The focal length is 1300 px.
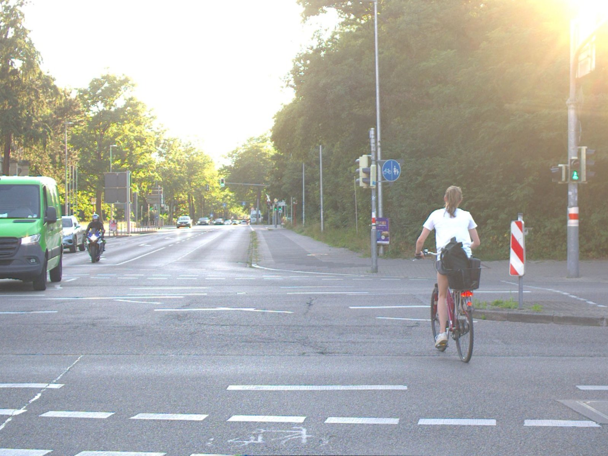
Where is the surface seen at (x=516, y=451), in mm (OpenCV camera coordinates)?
(1367, 1423, 8360)

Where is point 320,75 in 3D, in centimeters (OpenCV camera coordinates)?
(58, -550, 4727)

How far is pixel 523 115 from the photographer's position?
127ft

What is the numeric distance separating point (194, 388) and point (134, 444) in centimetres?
265

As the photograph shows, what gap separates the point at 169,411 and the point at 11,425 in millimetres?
1246

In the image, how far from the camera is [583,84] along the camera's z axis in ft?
124

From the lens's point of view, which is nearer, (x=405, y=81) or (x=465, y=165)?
(x=465, y=165)

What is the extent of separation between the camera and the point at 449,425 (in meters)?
9.38

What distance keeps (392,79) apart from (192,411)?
37.9 metres

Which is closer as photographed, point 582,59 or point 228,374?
point 228,374

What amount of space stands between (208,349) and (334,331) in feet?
8.42

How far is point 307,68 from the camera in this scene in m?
47.3

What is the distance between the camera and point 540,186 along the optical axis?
39.2m

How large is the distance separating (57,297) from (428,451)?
1606cm

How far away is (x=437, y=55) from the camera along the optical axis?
1890 inches

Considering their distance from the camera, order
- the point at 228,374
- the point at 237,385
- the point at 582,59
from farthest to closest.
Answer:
the point at 582,59, the point at 228,374, the point at 237,385

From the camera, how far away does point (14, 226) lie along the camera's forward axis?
25.4 metres

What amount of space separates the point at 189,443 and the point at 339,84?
37637 millimetres

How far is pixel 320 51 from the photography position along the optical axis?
51.4 m

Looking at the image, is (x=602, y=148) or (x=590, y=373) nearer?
(x=590, y=373)

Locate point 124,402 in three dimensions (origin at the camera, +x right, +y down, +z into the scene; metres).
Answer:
(-1.46, 1.41, 10.62)

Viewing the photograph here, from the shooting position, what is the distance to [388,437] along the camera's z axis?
8972mm

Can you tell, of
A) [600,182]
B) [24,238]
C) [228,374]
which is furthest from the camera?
[600,182]
